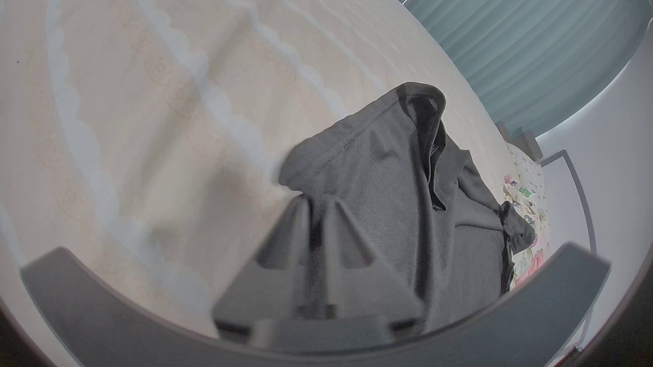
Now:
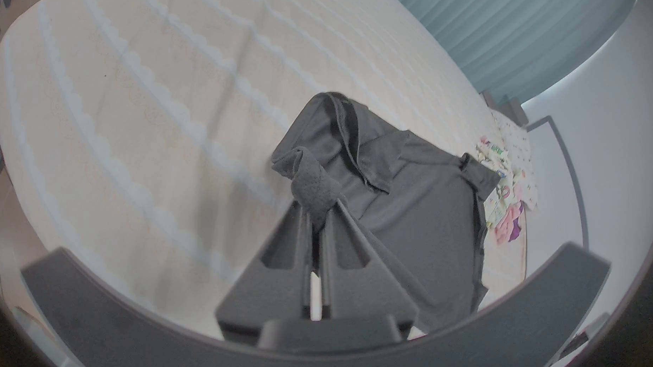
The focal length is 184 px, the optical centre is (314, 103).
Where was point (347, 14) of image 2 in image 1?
[377, 23]
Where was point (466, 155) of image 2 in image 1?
[506, 204]
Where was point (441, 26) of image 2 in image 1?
[460, 52]
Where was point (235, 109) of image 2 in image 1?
[189, 156]
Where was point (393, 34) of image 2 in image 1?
[423, 55]
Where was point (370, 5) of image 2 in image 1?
[396, 20]
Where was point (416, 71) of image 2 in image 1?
[450, 100]
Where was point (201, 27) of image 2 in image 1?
[171, 3]
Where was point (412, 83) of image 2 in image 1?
[450, 114]
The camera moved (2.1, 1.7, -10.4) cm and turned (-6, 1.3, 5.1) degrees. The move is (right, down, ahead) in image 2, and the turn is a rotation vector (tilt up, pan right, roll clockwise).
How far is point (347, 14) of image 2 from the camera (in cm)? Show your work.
Match in image 1: (377, 23)
Lens distortion: too large to triangulate
Estimated depth: about 44.1 cm
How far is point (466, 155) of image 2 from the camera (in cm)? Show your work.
Match in image 1: (506, 204)
Lens distortion: too large to triangulate
Estimated depth: about 37.3 cm
